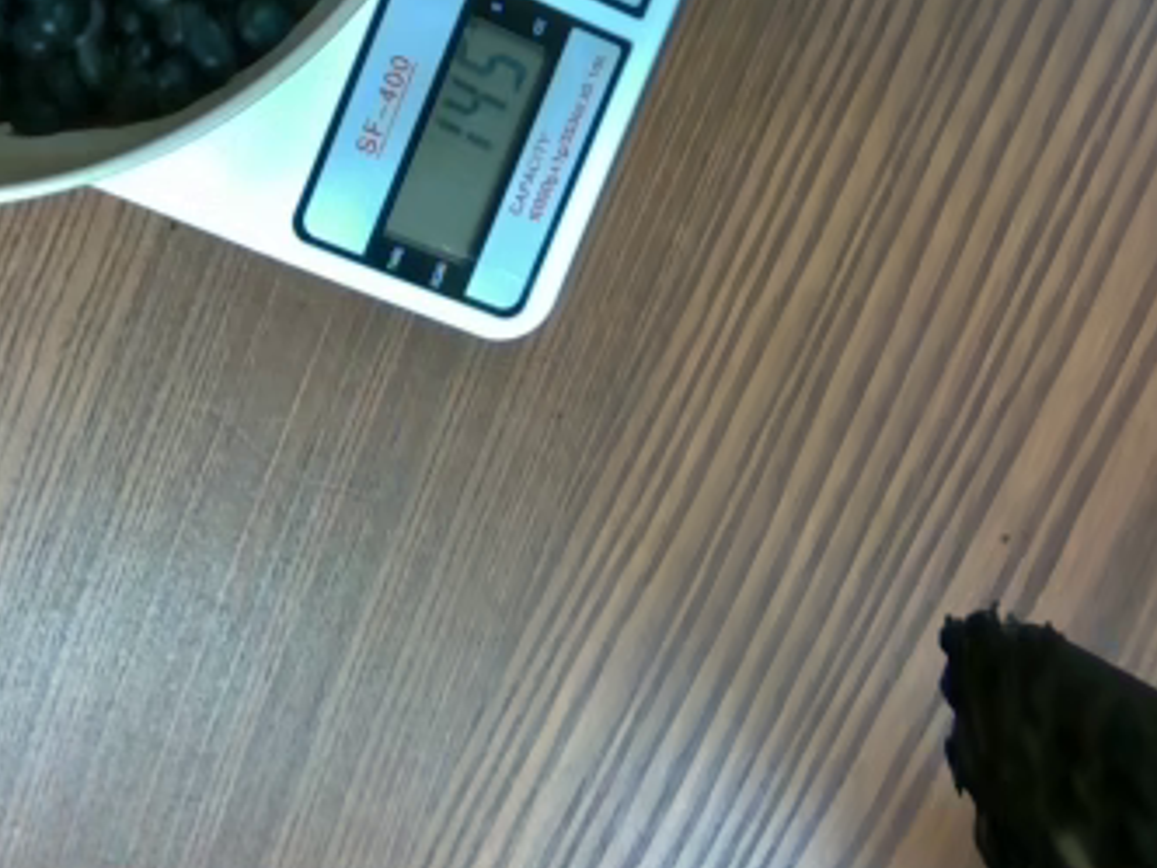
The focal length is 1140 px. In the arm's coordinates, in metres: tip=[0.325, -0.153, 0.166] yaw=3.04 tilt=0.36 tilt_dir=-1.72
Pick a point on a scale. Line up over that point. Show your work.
Scale: pixel (416, 172)
Where the gripper would land: (434, 341)
Error right in the image ≈ -0.004 m
Error up in the image ≈ 0.041 m
Image right, in the arm's axes = (cos(yaw), sin(yaw)) = (cos(3.04), sin(3.04)) = (-0.995, 0.101)
Image up, in the arm's axes = (-sin(yaw), cos(yaw)) = (-0.101, -0.995)
Move = error right × image right + error up × image up = -0.004 × (-0.995, 0.101) + 0.041 × (-0.101, -0.995) = (0.000, -0.041) m
Target = tip + move = (0.325, -0.153) + (0.000, -0.041) = (0.325, -0.194) m
Distance to move = √(0.000² + (-0.041)²) = 0.041 m
Already lined up (within 0.02 m)? 0.041 ≥ 0.02, so no
